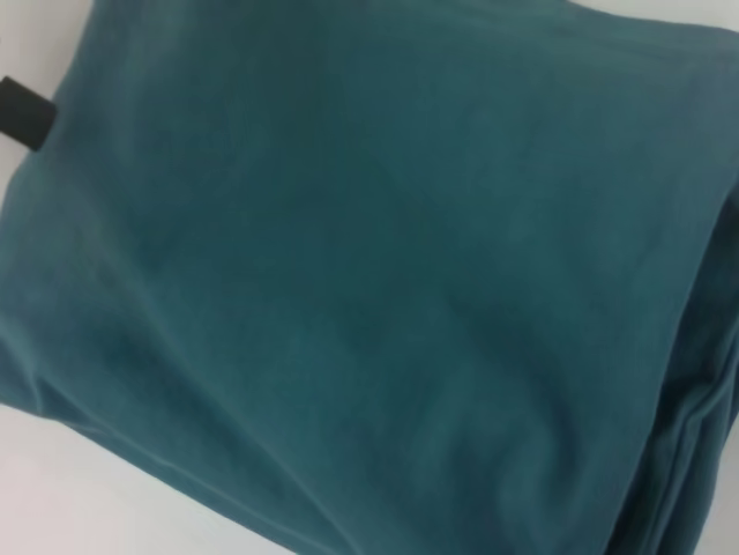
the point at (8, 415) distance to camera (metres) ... 0.28
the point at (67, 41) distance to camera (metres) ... 0.31
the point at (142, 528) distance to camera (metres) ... 0.26
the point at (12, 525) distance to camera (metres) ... 0.28
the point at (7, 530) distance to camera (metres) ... 0.28
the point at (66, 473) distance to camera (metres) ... 0.27
